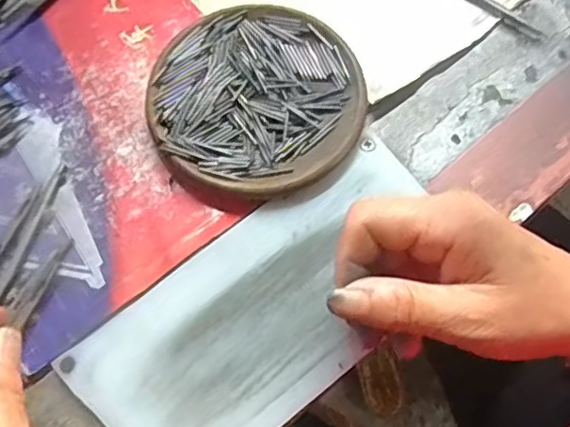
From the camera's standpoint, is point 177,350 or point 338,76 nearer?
point 177,350

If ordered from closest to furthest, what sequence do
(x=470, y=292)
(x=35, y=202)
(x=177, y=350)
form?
(x=470, y=292), (x=177, y=350), (x=35, y=202)

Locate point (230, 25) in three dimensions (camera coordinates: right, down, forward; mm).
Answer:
(-30, -105, 349)

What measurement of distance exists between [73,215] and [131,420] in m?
0.113

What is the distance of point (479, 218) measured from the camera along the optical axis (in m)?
0.232

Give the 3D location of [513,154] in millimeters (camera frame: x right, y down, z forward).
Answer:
(128, -33, 329)

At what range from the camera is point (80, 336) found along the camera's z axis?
30.3cm

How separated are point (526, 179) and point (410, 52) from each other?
99 mm

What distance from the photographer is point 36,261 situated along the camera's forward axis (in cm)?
31.9

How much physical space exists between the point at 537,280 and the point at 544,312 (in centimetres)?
1.3

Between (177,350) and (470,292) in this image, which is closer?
(470,292)

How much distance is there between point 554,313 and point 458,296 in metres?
0.038

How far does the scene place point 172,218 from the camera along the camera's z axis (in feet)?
1.061

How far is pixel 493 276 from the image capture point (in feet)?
0.764

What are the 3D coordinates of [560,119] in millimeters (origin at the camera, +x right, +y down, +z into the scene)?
(158, -54, 337)

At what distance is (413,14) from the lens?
361 mm

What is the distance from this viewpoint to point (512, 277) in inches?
9.08

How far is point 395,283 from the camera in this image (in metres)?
0.240

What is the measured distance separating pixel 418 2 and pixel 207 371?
0.806 ft

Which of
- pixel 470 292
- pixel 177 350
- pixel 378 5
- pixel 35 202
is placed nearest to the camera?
pixel 470 292

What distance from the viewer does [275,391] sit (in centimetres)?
29.1

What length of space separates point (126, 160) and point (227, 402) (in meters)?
0.141
